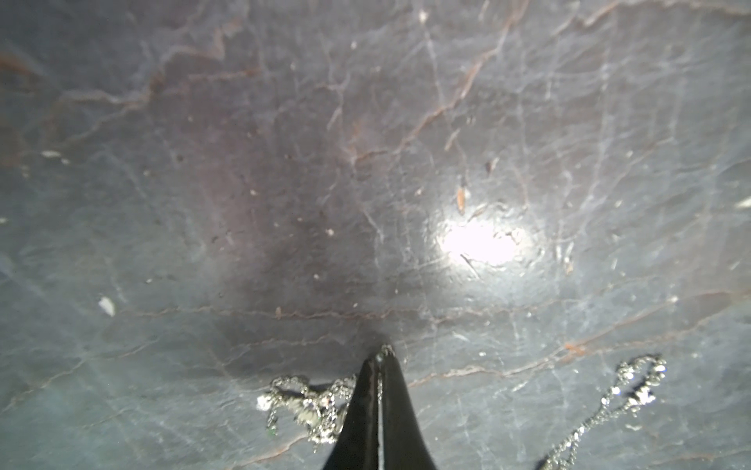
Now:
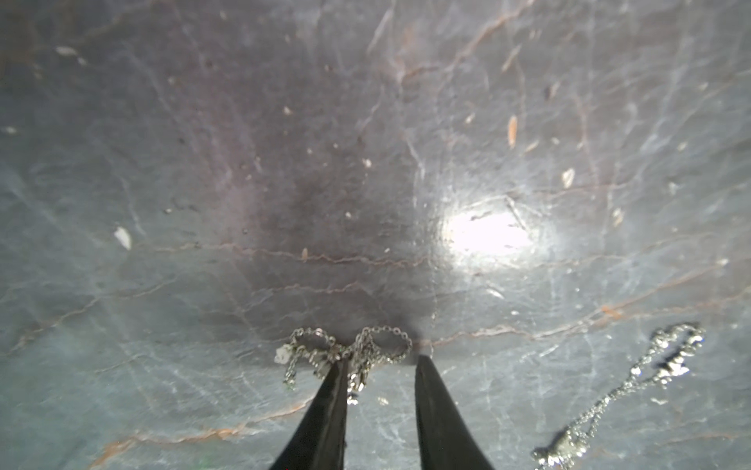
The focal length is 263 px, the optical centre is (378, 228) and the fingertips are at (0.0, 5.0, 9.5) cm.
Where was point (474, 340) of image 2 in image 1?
[446, 380]
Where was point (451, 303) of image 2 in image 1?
[420, 348]
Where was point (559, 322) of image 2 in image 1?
[526, 360]
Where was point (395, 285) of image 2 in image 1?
[366, 335]
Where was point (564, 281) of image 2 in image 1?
[525, 323]
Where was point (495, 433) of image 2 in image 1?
[477, 465]
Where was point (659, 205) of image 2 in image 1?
[605, 254]
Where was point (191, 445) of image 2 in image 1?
out of view
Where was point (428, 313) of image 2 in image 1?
[399, 358]
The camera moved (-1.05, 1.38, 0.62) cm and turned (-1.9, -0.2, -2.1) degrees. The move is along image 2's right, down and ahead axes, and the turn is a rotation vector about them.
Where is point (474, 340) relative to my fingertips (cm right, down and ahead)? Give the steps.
Match in image 1: (446, 380)
Lens distortion: small
Without the rotation = (446, 380) rotated by (1.9, 0.2, 2.1) degrees = (440, 371)
Shift in x = 440 - 474 = -34 px
Pixels from centre = 440 - 378 = 62 px
Depth = (focal length × move right - pixels from centre × move ahead) / shift = (263 × (-1.05) - 62 × 0.62) / (-34) = (-276.15 - 38.44) / (-34) = -314.59 / (-34) = 9.3 cm
Right of the camera ≈ 3.4 cm
Down from the camera ≈ 3.7 cm
Offset = (right, down, depth) - fingertips = (3.4, 3.7, 9.3) - (0.0, 5.0, 9.5) = (3.4, -1.3, -0.2) cm
Would closing now pinch that exact spot? maybe
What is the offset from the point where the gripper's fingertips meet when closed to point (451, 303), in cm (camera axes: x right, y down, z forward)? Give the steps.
Match in image 1: (420, 348)
Lens distortion: small
Without the rotation = (420, 348) rotated by (1.9, 0.2, 2.1) degrees = (416, 339)
Shift in y = 339 - 303 = 36 px
Pixels from centre = 339 - 228 = 111 px
Depth = (focal length × move down - pixels from centre × move ahead) / shift = (263 × 1.38 - 111 × 0.62) / 36 = (362.94 - 68.82) / 36 = 294.12 / 36 = 8.2 cm
Right of the camera = (x - centre x) × depth / focal length = (451 - 378) × 8.2 / 263 = 2.3 cm
Down from the camera = (y - centre y) × depth / focal length = (303 - 228) × 8.2 / 263 = 2.3 cm
Offset = (right, down, depth) - fingertips = (2.3, 2.3, 8.2) - (0.0, 5.0, 9.5) = (2.3, -2.7, -1.3) cm
Would closing now pinch that exact spot? no
